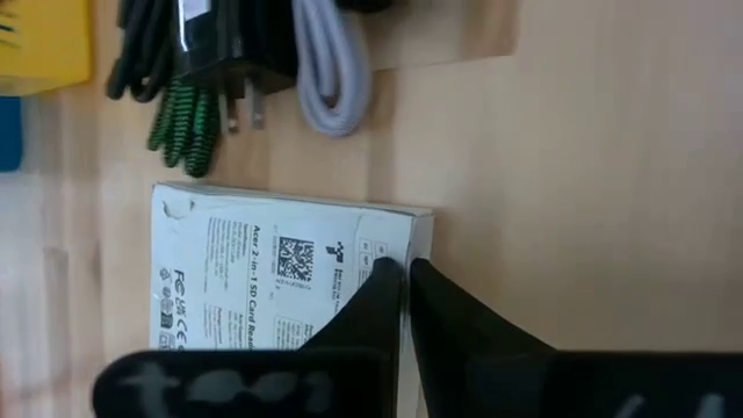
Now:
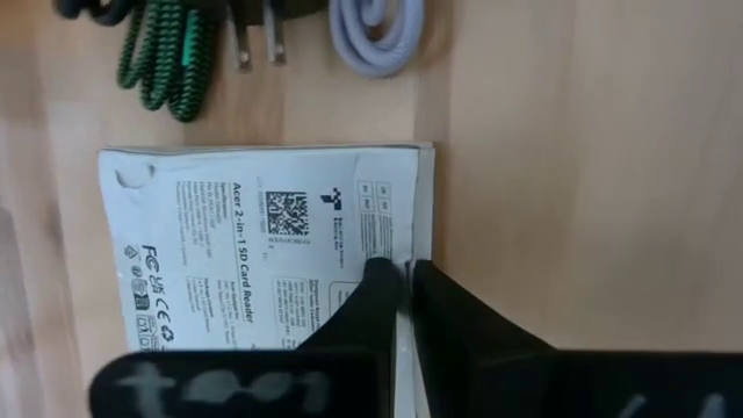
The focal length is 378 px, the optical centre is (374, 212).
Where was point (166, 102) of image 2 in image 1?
[181, 161]
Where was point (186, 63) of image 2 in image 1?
[195, 130]
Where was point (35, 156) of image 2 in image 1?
[88, 204]
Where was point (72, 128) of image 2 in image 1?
[116, 182]
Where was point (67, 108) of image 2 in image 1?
[115, 167]
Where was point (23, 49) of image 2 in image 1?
[91, 124]
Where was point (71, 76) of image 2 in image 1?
[120, 142]
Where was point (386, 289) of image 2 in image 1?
on the gripper
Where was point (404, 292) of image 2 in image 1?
on the gripper
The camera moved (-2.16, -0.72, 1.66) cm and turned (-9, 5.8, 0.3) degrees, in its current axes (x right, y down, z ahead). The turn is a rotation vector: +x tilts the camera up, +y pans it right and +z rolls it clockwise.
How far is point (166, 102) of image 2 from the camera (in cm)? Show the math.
In image 1: (181, 161)
Lens distortion: small
Corrected for the turn = (181, 161) rotated by (9, -5.8, -0.3) degrees = (121, 95)
Disparity in x = 121 - 166 = -45 px
Pixels from centre = 121 - 374 = -253 px
Depth = (focal length × move right - pixels from centre × move ahead) / disparity = (378 × (-2.16) - (-253) × 1.66) / (-45) = (-816.48 - (-419.98)) / (-45) = -396.5 / (-45) = 8.8 cm
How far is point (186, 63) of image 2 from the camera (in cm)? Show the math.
In image 1: (195, 130)
Lens distortion: small
Corrected for the turn = (195, 130) rotated by (9, -5.8, -0.3) degrees = (134, 59)
Disparity in x = 134 - 186 = -52 px
Pixels from centre = 134 - 374 = -240 px
Depth = (focal length × move right - pixels from centre × move ahead) / disparity = (378 × (-2.16) - (-240) × 1.66) / (-52) = (-816.48 - (-398.4)) / (-52) = -418.08 / (-52) = 8.0 cm
